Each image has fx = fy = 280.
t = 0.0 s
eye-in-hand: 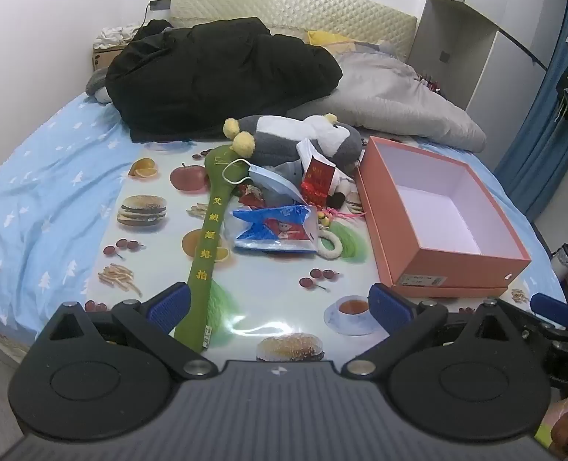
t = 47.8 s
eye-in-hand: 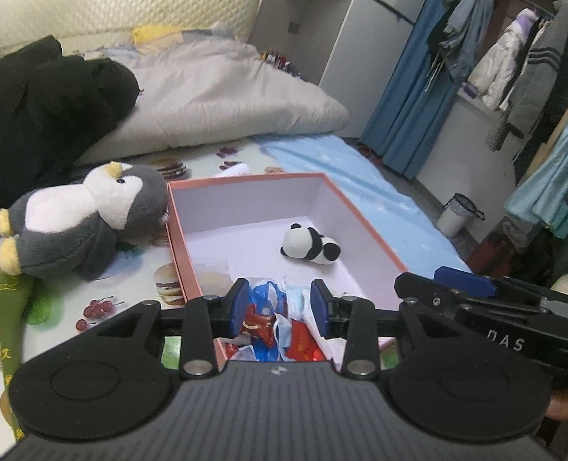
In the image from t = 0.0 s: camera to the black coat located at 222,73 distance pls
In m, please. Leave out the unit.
0.622
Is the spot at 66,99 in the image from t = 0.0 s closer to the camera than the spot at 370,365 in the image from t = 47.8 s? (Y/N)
N
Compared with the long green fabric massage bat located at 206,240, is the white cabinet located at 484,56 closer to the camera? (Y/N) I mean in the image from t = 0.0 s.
N
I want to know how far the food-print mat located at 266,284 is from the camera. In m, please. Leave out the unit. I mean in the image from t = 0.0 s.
0.412
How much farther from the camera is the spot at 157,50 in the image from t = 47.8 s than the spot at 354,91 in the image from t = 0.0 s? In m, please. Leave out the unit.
0.186
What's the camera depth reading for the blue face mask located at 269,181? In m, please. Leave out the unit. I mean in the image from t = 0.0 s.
0.474
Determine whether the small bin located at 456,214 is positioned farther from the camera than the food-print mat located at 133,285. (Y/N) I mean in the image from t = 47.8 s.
Y
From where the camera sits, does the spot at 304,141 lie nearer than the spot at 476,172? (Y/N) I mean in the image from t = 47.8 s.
Y
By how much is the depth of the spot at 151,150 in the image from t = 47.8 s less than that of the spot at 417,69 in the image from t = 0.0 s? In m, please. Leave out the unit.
1.202
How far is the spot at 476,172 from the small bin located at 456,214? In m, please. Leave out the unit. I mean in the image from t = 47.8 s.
0.424
